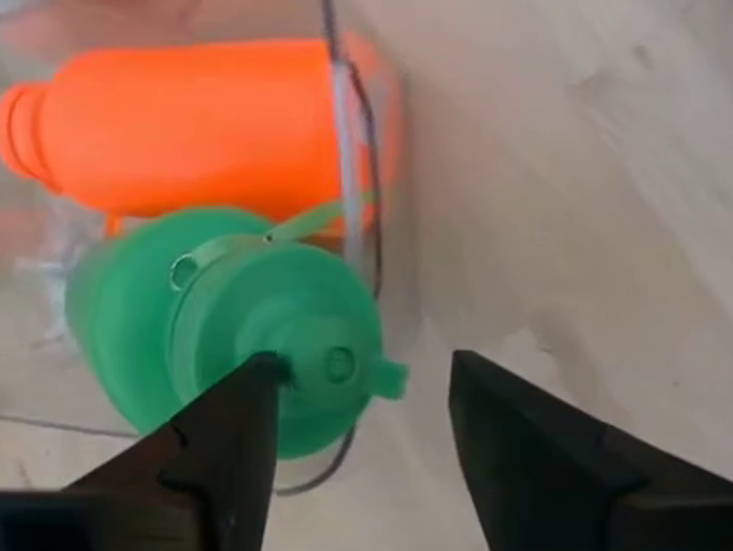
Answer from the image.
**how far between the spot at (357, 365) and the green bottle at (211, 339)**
3.0 cm

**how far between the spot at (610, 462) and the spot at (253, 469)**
4.6 cm

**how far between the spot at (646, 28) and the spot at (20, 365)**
38.2 cm

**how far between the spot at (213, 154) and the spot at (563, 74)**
13.7 cm

